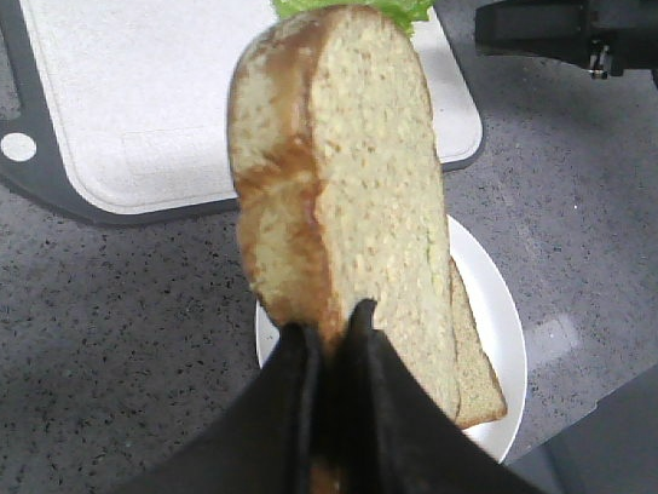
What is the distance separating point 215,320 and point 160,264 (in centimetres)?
4.1

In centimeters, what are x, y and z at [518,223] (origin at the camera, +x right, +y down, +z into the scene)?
(14.5, -1.8, 45.1)

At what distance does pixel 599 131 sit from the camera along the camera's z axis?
541mm

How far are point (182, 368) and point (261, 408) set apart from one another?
0.742 ft

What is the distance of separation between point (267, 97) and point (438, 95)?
1.183 ft

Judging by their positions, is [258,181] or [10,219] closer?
[258,181]

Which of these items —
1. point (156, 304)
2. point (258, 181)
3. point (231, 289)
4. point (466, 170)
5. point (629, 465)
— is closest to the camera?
point (258, 181)

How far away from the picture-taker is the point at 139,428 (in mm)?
284

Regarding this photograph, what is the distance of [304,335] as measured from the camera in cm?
11.3

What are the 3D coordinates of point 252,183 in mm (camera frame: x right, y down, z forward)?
(-15, -13, 117)

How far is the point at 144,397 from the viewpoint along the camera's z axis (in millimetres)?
289

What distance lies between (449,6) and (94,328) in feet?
1.28

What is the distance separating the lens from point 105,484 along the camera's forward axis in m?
0.27

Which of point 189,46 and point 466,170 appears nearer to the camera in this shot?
point 189,46

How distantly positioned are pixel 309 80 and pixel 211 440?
6.6 cm

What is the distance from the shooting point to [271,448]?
7.5cm

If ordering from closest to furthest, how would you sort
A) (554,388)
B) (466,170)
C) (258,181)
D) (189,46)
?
1. (258,181)
2. (189,46)
3. (554,388)
4. (466,170)

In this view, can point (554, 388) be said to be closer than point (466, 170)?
Yes

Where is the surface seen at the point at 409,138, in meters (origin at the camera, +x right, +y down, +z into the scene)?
(0.021, -0.029, 0.156)

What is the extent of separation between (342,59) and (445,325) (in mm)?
91

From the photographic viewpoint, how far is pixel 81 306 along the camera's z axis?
0.950 ft

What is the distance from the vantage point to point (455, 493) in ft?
0.21

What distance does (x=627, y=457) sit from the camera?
4.016 feet
